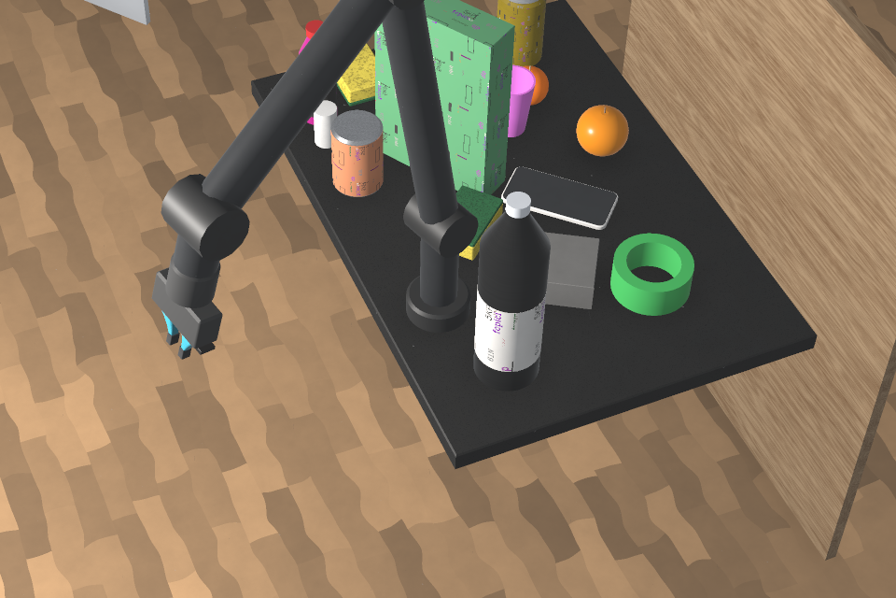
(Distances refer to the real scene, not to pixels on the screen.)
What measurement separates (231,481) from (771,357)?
3.319 ft

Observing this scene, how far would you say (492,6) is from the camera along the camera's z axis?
12.750 ft

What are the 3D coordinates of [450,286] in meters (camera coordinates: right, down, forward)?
(0.003, -0.017, 2.410)

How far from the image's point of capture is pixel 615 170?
2670 mm

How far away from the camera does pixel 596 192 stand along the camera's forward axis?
262.6cm

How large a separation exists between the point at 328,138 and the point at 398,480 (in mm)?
660

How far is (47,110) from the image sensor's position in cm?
363.0

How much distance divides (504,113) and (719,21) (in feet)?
1.417

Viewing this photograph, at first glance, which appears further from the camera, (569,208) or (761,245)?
(761,245)

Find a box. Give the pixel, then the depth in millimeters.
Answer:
(571, 270), 2471 millimeters

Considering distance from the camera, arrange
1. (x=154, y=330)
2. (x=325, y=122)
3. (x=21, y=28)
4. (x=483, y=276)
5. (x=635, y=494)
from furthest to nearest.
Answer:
(x=21, y=28)
(x=154, y=330)
(x=635, y=494)
(x=325, y=122)
(x=483, y=276)

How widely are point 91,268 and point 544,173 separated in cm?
106.9

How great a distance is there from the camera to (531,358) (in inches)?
92.57

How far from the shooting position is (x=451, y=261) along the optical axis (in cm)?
237.3

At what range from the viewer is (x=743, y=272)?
2.538 metres

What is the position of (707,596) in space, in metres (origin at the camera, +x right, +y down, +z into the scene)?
(0.416, 0.477, 2.897)

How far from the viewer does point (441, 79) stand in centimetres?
250.0

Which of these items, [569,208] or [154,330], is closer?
[569,208]
